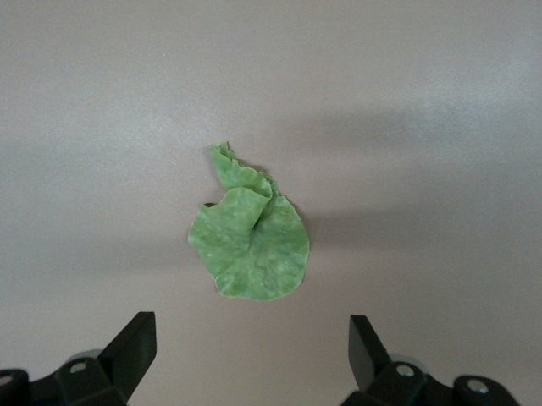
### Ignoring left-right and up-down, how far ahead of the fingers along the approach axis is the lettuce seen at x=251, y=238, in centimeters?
14.2 cm

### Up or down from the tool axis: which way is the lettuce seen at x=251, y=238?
up

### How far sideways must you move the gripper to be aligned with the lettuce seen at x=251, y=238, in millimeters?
left 11 mm

